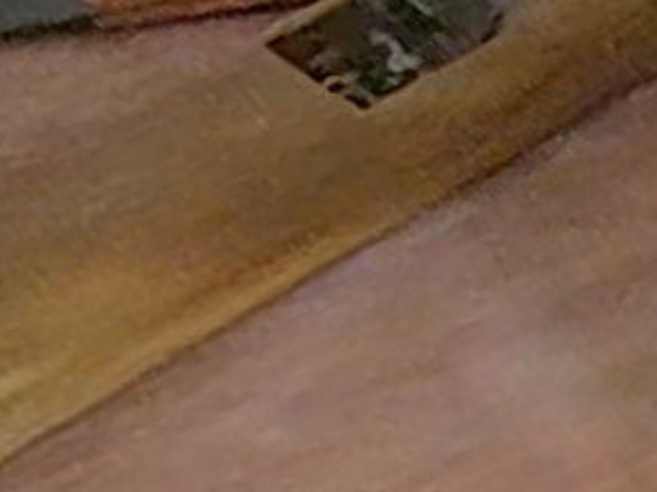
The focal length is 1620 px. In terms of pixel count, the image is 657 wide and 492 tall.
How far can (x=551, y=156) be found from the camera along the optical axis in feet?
1.228

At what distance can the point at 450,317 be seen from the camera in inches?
13.41

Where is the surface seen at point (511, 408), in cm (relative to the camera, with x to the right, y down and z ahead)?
(3.6, 3.2, 31.8)

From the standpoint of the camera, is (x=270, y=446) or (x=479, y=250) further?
(x=479, y=250)

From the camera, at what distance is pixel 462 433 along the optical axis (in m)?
0.315

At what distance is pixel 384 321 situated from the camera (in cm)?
34.2

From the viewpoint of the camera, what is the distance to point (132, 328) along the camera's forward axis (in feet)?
1.107

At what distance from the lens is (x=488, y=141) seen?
1.208 feet

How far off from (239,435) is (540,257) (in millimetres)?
77

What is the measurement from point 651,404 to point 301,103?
4.12 inches

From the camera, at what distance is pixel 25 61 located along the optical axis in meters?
0.434

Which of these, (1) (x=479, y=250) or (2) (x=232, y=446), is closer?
(2) (x=232, y=446)

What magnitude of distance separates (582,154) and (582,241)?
0.030 metres

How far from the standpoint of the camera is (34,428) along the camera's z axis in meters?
0.329

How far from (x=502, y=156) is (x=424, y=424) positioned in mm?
79

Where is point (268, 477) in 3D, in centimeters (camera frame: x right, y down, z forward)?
(-1.1, 4.4, 31.6)

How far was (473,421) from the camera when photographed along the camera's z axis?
12.47 inches

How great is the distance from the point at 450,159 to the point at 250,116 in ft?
0.149

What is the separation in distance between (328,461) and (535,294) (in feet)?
0.198

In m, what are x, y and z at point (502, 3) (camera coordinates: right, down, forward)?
(0.040, -0.057, 0.375)
